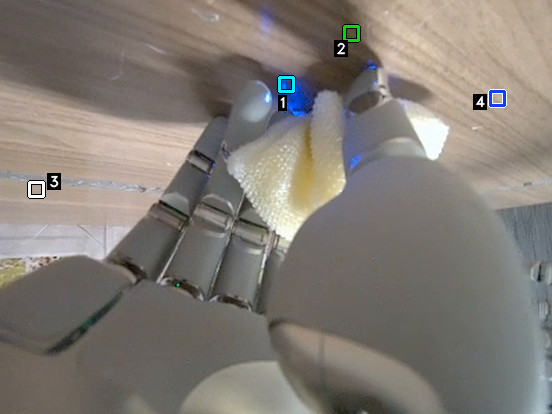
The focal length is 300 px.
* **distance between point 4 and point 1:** 4 inches.
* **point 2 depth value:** 4 inches.
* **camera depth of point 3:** 9 inches.
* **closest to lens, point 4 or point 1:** Point 1.
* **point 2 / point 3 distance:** 10 inches.
